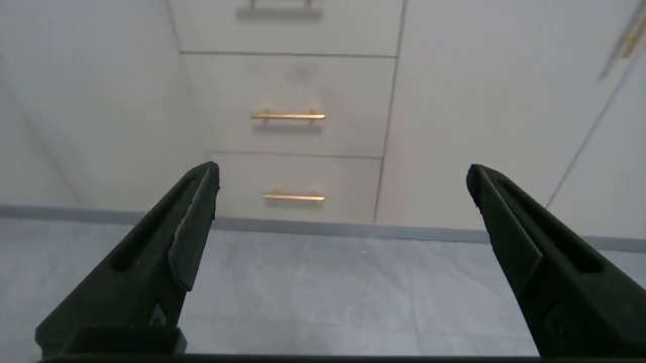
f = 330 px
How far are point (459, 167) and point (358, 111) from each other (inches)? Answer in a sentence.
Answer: The segment joining point (459, 167) and point (358, 111) has a length of 11.8 in.
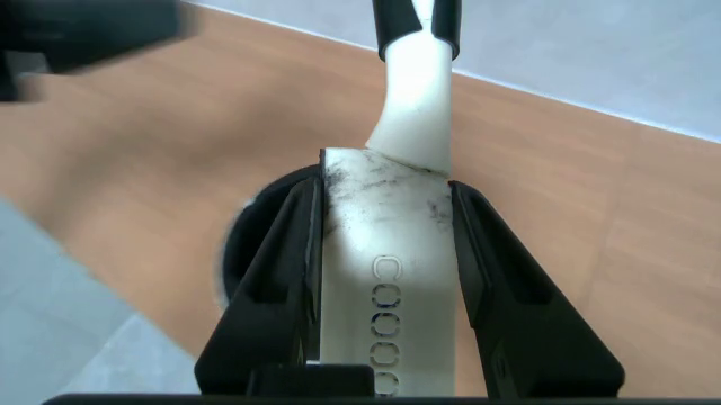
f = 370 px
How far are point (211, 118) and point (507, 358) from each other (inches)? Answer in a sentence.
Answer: The segment joining point (211, 118) and point (507, 358) has a length of 26.8 in.
